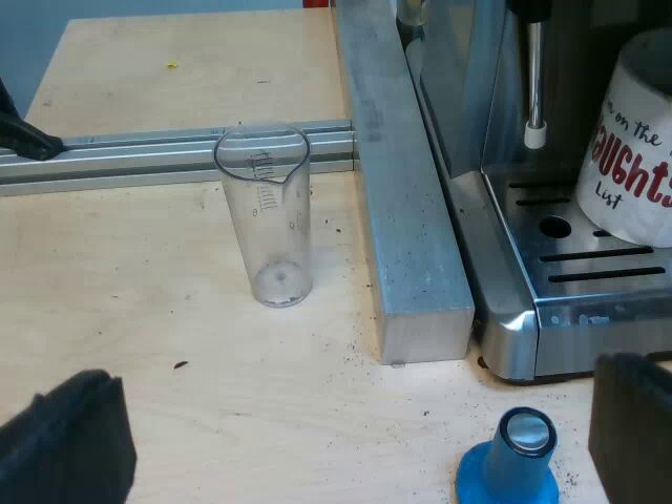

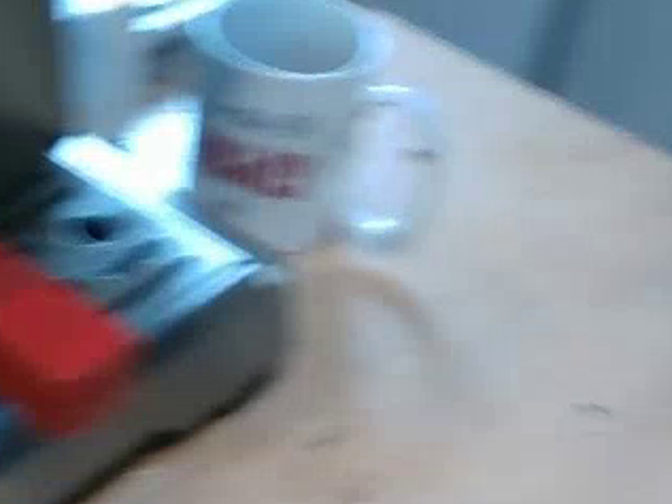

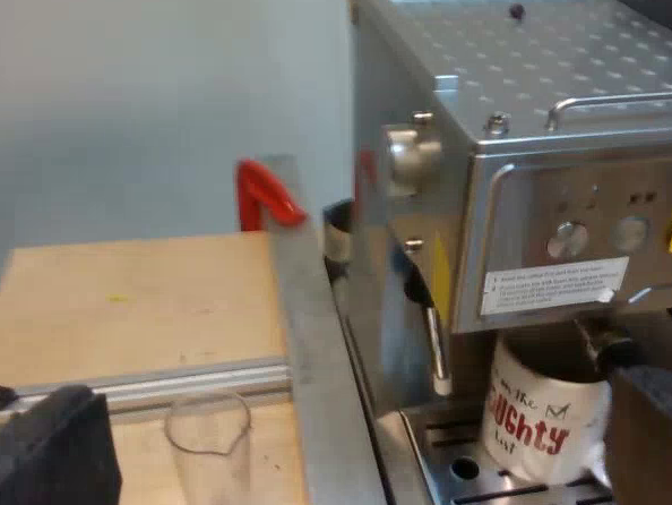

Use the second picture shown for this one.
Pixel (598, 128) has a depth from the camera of 74.8 cm.
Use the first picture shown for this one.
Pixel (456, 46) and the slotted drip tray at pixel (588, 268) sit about 15.3 cm from each other.
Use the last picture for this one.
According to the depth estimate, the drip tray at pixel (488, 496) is 44.5 cm from the camera.
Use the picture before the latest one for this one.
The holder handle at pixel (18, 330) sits 24.5 cm from the camera.
